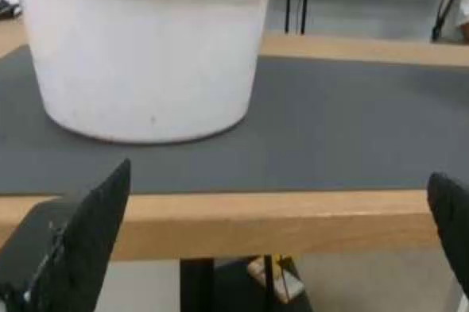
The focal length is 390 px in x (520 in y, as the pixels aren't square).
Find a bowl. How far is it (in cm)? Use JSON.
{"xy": [141, 49], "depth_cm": 27.3}
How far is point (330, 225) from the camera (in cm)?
26.6
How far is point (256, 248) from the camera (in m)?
0.265
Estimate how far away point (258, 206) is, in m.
0.265
